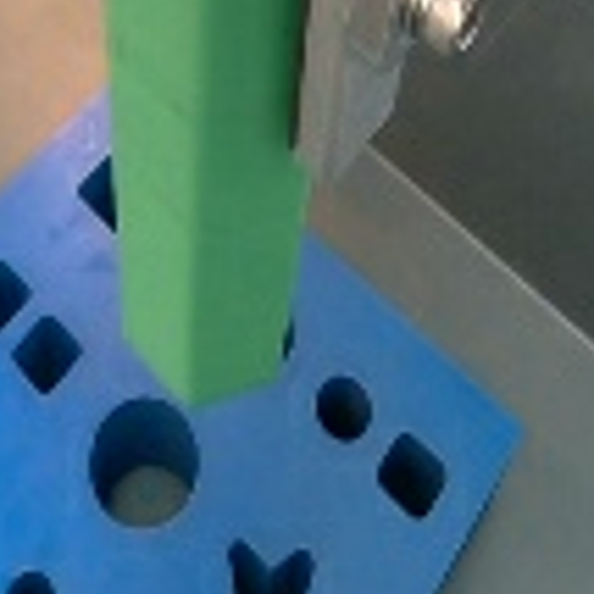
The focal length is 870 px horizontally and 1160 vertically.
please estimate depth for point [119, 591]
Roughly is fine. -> 32 centimeters
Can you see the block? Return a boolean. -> true
